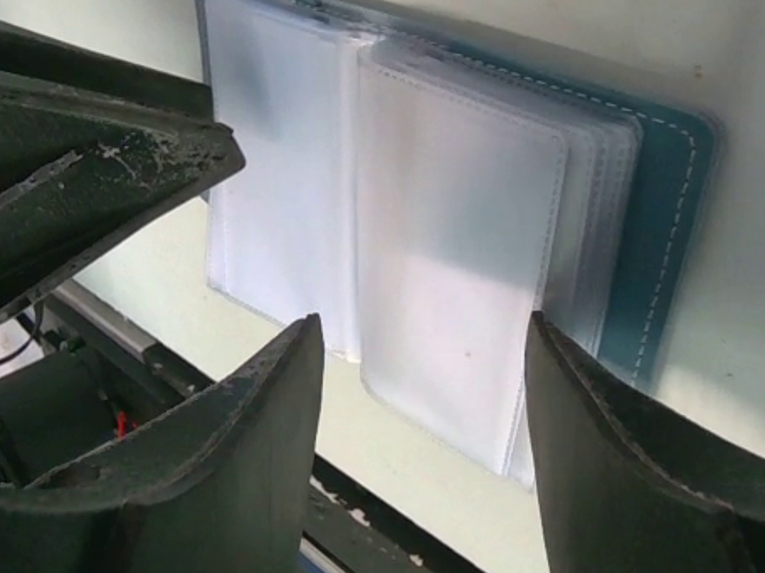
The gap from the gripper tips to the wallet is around 1.1 in.
